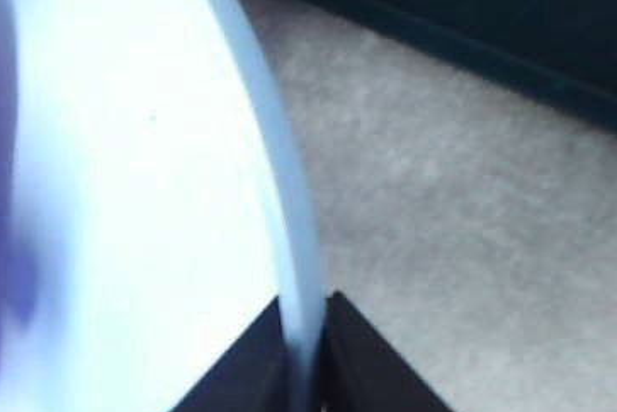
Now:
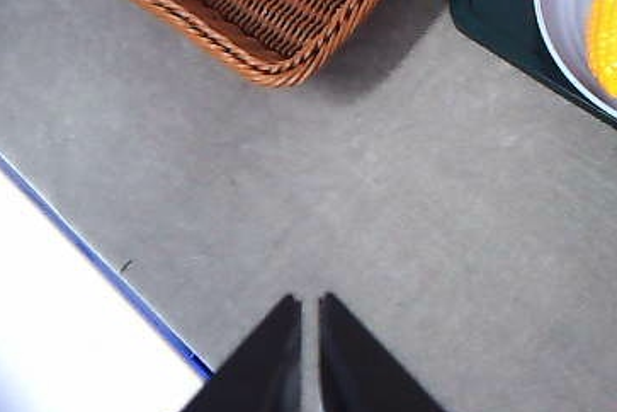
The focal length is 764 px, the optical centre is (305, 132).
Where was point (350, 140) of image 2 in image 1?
hidden
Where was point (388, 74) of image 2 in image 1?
hidden
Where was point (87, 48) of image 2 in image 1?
out of view
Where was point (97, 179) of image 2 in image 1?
out of view
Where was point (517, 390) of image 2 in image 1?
out of view
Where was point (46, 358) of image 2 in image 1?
out of view
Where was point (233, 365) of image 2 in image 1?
on the gripper
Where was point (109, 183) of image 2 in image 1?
out of view
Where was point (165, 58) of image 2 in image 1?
out of view
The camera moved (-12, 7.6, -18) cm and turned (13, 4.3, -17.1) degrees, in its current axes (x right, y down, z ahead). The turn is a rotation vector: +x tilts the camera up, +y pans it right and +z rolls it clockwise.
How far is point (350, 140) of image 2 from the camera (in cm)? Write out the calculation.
In image 1: hidden, so can't triangulate
Estimated depth ≈ 47.6 cm
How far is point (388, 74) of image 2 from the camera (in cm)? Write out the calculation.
In image 1: hidden, so can't triangulate
Estimated depth ≈ 48.6 cm
